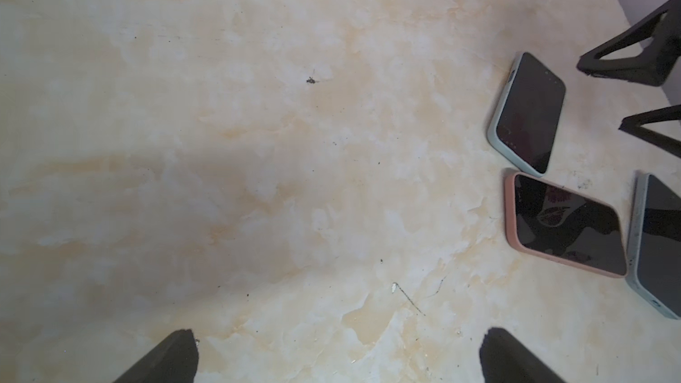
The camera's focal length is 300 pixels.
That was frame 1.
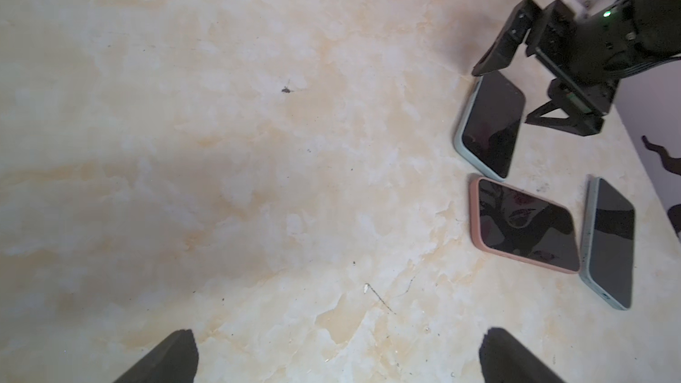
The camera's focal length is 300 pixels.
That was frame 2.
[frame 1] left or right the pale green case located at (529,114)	Right.
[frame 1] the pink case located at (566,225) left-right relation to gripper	Right.
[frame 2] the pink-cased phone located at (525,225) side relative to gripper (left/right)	Right.
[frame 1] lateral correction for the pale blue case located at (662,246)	Right.
